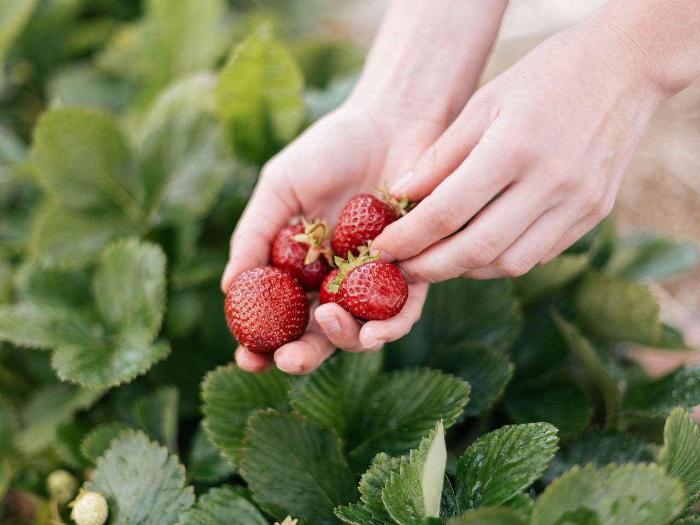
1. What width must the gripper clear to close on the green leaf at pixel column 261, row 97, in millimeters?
50 mm.
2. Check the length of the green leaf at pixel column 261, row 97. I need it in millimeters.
77 mm.
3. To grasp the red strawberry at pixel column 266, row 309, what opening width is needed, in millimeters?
37 mm.
